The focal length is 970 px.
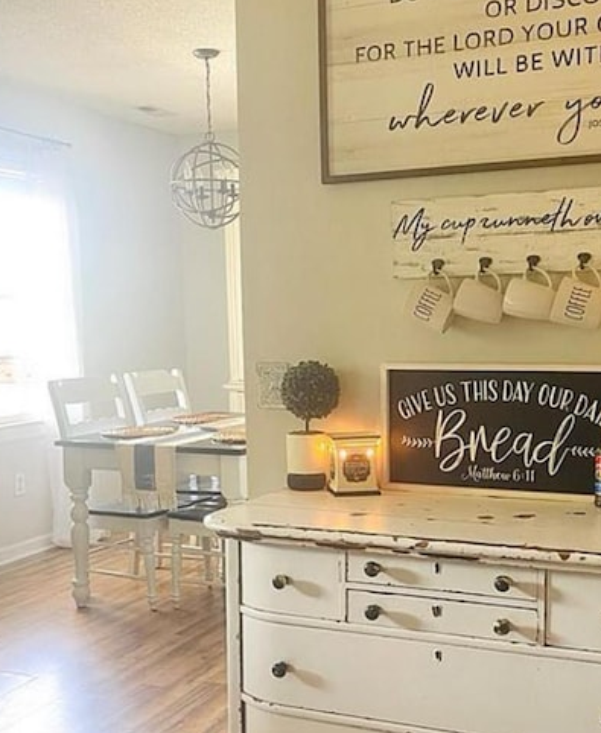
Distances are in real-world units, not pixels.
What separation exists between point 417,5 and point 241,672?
1548 mm

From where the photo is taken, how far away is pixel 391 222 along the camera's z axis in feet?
7.71

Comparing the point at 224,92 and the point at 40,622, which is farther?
the point at 224,92

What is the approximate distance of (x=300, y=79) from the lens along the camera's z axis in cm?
244

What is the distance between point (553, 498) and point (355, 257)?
75 centimetres

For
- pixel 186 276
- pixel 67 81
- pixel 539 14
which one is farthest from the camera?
pixel 186 276

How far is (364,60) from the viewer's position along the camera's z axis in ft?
7.70

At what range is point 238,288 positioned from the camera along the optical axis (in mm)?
6535

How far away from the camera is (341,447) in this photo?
227cm

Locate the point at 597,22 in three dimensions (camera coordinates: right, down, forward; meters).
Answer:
(0.63, -0.72, 2.11)

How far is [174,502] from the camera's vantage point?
13.4ft

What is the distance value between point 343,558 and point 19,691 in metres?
1.87

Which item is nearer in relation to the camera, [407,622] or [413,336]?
[407,622]

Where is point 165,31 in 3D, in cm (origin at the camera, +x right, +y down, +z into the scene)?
(-56, -139, 418)

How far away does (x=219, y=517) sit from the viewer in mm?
2042

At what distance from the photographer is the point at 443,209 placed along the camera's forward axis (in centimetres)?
229

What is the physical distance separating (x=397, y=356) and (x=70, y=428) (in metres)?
2.47

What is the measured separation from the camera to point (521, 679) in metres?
1.78

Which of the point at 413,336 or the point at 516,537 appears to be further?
the point at 413,336

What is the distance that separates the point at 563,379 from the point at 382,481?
1.62ft

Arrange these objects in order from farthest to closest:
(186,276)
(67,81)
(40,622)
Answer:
(186,276) > (67,81) > (40,622)

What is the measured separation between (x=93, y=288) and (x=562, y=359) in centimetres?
402

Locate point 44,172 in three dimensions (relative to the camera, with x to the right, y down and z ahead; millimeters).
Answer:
(-1374, -1036, 5361)
